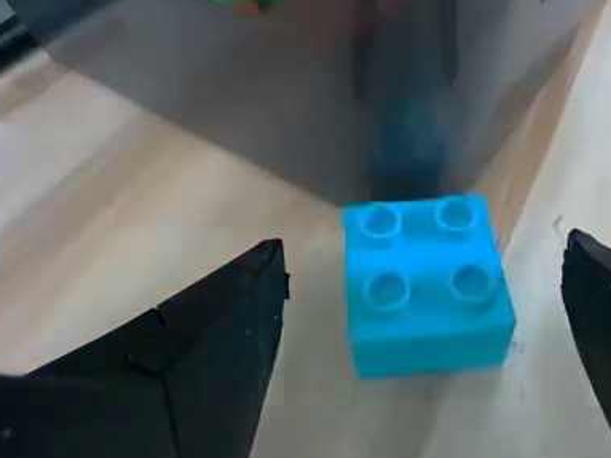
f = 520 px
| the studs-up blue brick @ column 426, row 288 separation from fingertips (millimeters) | 10 |
